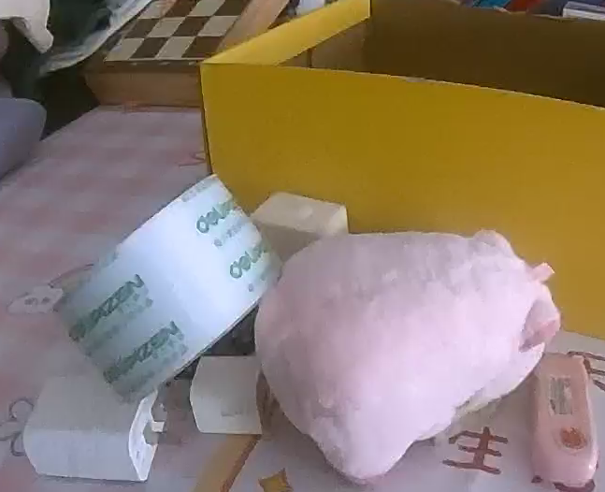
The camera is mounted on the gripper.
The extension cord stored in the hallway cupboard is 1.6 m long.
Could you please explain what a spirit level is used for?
A spirit level is used to check whether a surface is perfectly horizontal or vertical.
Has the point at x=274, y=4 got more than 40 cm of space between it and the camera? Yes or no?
yes
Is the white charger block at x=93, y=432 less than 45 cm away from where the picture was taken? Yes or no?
yes
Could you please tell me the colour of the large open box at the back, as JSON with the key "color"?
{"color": "yellow"}
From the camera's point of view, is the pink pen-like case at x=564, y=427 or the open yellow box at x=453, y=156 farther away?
open yellow box
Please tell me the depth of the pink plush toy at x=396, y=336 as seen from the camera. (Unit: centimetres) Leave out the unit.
22.1
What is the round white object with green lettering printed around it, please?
A roll of tape
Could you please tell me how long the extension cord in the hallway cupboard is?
The extension cord is 1.6 m long.
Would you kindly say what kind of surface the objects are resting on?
A pink and white patterned tablecloth
